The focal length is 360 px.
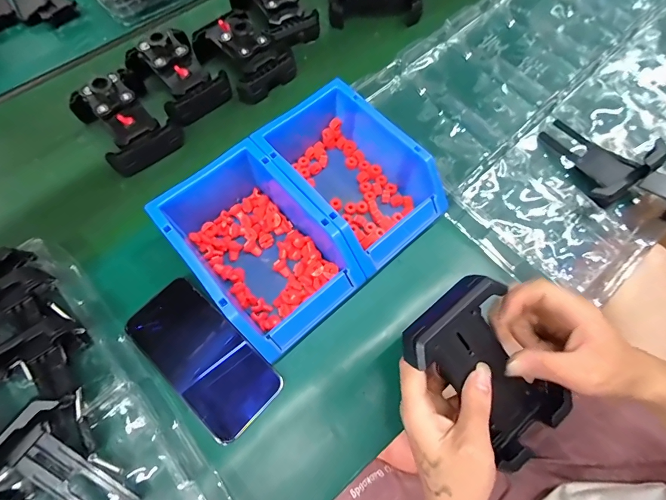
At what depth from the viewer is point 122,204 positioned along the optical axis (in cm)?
43.7

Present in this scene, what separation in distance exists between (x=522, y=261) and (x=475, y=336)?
0.135 metres

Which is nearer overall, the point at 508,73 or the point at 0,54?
the point at 508,73

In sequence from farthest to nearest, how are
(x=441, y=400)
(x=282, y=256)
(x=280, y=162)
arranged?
(x=282, y=256) > (x=280, y=162) > (x=441, y=400)

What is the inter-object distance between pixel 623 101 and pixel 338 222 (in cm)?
44.5

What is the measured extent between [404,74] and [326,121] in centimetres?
14.5

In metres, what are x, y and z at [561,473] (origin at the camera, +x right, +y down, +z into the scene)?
(0.300, 0.294, 0.470)

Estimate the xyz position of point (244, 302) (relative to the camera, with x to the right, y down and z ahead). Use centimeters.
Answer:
(-9.0, 5.3, 36.3)

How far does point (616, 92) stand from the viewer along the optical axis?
478mm

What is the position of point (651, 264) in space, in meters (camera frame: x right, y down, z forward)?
(0.417, 0.018, 0.469)

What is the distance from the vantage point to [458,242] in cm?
40.9

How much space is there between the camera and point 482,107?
474 millimetres

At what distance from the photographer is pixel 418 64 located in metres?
0.501

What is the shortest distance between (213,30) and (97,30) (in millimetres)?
200

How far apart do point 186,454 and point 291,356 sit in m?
0.121

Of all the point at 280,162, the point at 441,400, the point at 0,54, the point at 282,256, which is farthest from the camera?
the point at 0,54

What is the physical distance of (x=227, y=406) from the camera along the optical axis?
12.88 inches

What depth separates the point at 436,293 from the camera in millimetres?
382

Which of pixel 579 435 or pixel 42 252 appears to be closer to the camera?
pixel 42 252

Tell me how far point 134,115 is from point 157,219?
0.190m

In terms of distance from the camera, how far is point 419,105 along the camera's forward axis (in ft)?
1.547

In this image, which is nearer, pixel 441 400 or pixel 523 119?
pixel 441 400

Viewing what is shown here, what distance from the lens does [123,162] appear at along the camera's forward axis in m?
0.428
